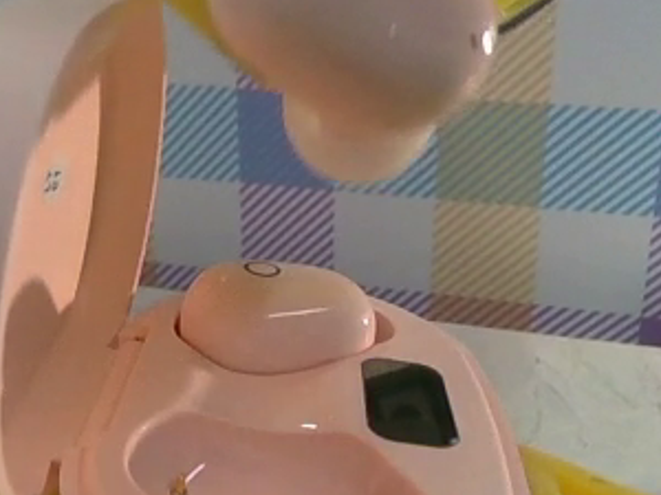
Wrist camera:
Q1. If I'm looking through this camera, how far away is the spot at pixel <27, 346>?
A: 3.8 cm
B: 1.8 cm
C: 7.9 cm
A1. C

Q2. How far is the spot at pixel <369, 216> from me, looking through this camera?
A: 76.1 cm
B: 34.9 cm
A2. A

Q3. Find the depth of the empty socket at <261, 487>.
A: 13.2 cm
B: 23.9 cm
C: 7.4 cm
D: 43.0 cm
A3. C

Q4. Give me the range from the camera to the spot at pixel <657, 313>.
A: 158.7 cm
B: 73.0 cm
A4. B

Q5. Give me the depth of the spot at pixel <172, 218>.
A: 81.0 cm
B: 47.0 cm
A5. A

